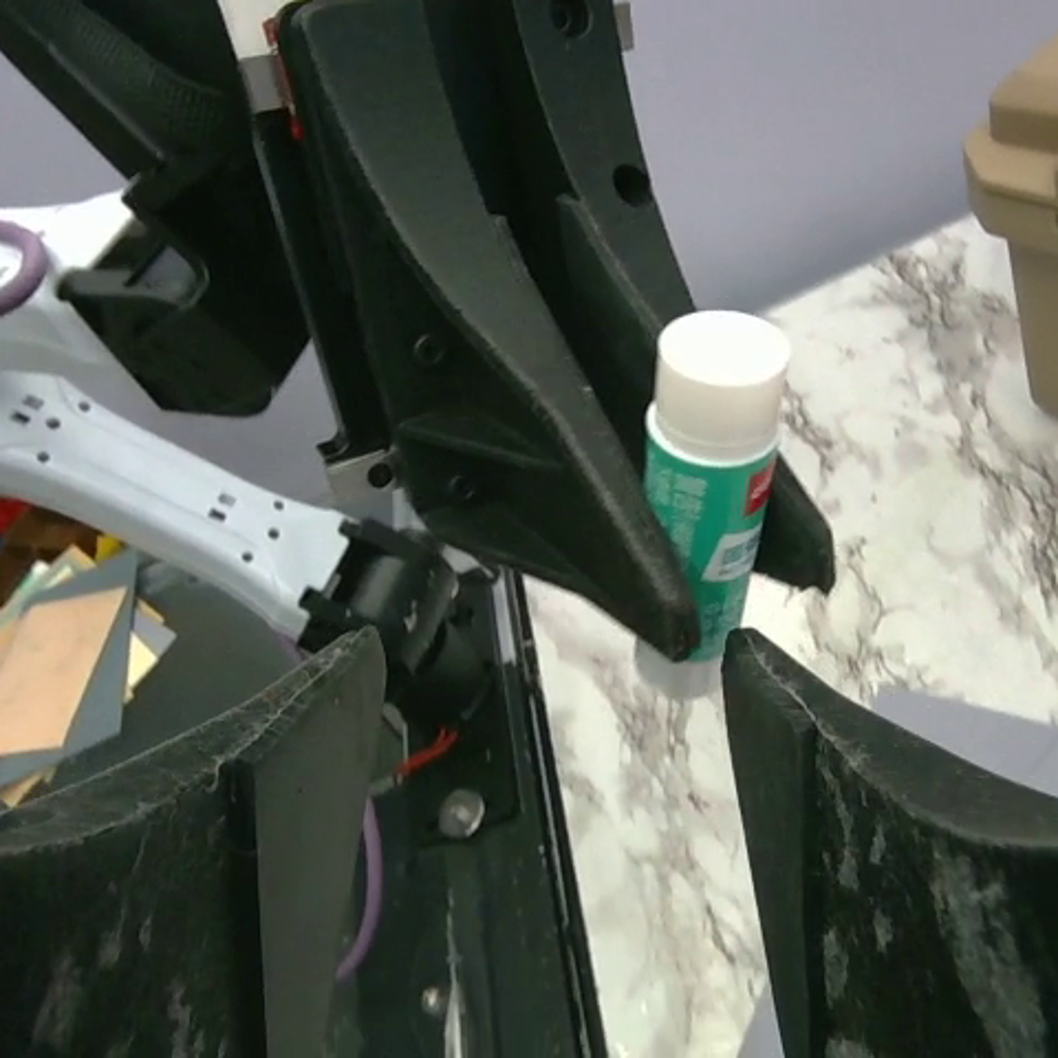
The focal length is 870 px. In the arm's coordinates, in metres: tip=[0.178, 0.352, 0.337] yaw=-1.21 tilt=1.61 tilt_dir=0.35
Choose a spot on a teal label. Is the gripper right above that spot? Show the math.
Teal label: pixel (706, 508)
Where the gripper would land: (855, 1051)
Gap right in the image: about 0.035 m (as if seen from straight overhead; perspective puts the point's pixel left of the landing spot)
Gap up in the image: about 0.001 m
Image right, in the arm's axes = (cos(yaw), sin(yaw)) = (cos(-1.21), sin(-1.21)) = (0.353, -0.936)
Image up, in the arm's axes = (-sin(yaw), cos(yaw)) = (0.936, 0.353)
Move = gap right * image right + gap up * image up = 0.035 * (0.353, -0.936) + 0.001 * (0.936, 0.353) = (0.013, -0.032) m
Goal = tip + move = (0.178, 0.352) + (0.013, -0.032) = (0.191, 0.320) m
Distance to move = sqrt(0.013^2 + (-0.032)^2) = 0.035 m
Lined up (within 0.02 m)? 0.035 >= 0.02, so no
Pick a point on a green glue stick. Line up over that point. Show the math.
Green glue stick: pixel (721, 362)
Where the gripper would land: (855, 1051)
Gap right in the image: about 0.043 m (as if seen from straight overhead; perspective puts the point's pixel left of the landing spot)
Gap up in the image: about 0.006 m
Image right, in the arm's axes = (cos(yaw), sin(yaw)) = (cos(-1.21), sin(-1.21)) = (0.353, -0.936)
Image up, in the arm's axes = (-sin(yaw), cos(yaw)) = (0.936, 0.353)
Move = gap right * image right + gap up * image up = 0.043 * (0.353, -0.936) + 0.006 * (0.936, 0.353) = (0.021, -0.038) m
Goal = tip + move = (0.178, 0.352) + (0.021, -0.038) = (0.199, 0.314) m
Distance to move = sqrt(0.021^2 + (-0.038)^2) = 0.043 m
Lined up already (within 0.02 m)? 0.043 >= 0.02, so no
